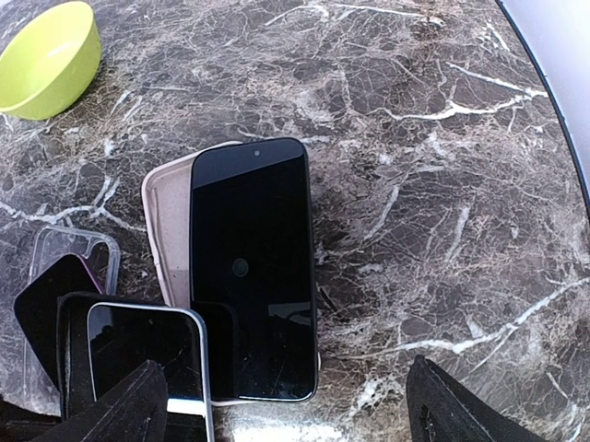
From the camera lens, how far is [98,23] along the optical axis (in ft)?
0.785

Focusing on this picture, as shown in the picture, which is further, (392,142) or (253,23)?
(253,23)

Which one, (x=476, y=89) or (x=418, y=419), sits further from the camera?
(x=476, y=89)

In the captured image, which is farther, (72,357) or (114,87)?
(114,87)

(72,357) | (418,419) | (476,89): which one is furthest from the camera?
(476,89)

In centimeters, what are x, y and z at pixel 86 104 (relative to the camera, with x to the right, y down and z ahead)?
(-16.8, -9.8, 21.5)

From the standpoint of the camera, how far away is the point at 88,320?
0.146m

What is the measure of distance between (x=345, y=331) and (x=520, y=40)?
1.131 feet

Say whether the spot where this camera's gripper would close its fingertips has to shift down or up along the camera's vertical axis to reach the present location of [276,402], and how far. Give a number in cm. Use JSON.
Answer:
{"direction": "down", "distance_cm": 5.6}

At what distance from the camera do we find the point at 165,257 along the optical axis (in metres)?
0.185

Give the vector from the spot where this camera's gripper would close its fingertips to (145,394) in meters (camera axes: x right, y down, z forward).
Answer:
(-0.044, 0.001, -0.013)

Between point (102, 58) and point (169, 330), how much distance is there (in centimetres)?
24.4

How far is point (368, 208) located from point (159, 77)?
0.186 meters

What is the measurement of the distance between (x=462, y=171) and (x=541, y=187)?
8.1cm

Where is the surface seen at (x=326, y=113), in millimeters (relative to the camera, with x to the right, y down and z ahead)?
(28, -74, 208)

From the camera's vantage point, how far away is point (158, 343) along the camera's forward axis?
142 millimetres

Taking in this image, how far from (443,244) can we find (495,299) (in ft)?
0.184

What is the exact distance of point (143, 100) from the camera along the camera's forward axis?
0.214 metres

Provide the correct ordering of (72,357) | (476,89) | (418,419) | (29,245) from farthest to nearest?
1. (476,89)
2. (29,245)
3. (72,357)
4. (418,419)

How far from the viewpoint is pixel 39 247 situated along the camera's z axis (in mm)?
189

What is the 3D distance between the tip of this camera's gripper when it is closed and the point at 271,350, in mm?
65

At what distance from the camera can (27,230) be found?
0.192 m

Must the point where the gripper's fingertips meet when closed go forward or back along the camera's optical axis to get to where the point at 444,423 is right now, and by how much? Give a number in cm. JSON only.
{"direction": "back", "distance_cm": 2.3}

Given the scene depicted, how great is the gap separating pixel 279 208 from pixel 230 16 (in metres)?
0.188

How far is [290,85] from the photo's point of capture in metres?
0.214

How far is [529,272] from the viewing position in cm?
18.1

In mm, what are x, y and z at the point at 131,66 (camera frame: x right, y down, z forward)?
(-131, -131, 222)
